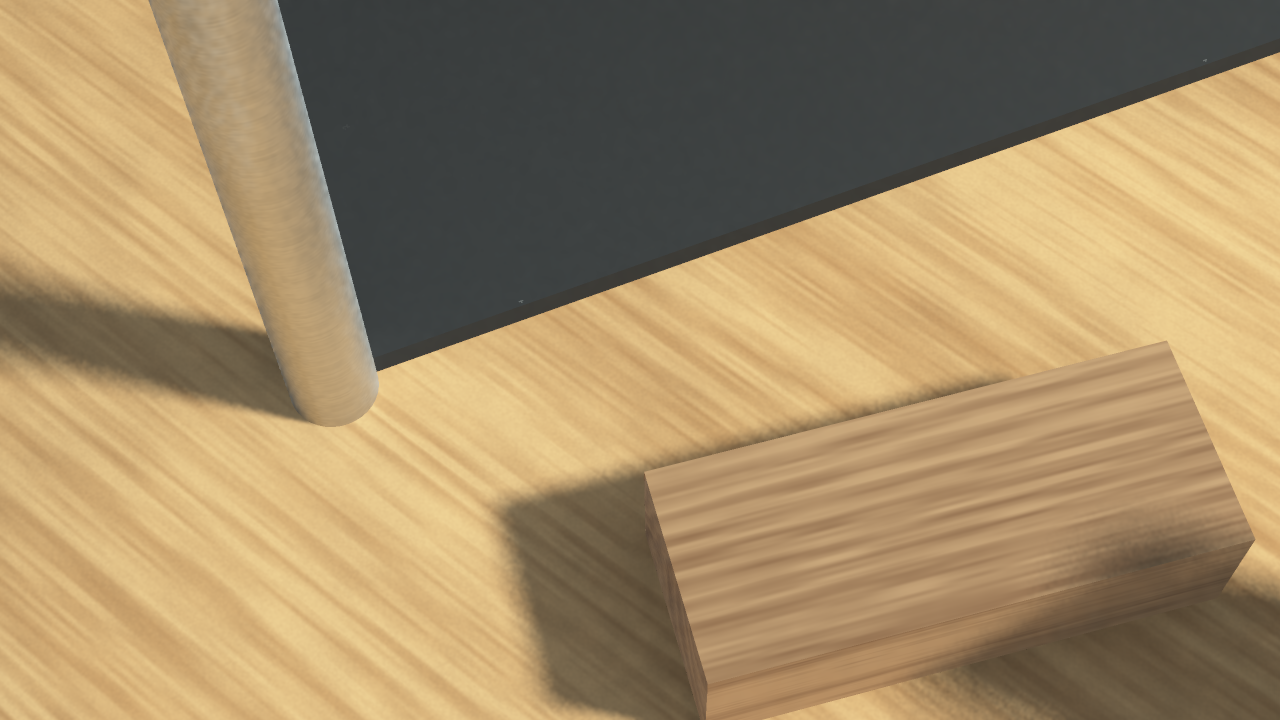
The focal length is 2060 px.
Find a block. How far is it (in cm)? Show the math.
Location: (941, 534)
Edges: (667, 605), (1218, 458)
Span in pixels = √((1218 - 667)² + (605 - 458)²) = 570 px
True span ≈ 9.8 cm
Depth = focal length × true span / span in pixels = 2060 × 9.8 / 570 = 35.4 cm
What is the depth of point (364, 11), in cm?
42.6
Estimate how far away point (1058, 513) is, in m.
0.349
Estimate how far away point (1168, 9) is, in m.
0.424
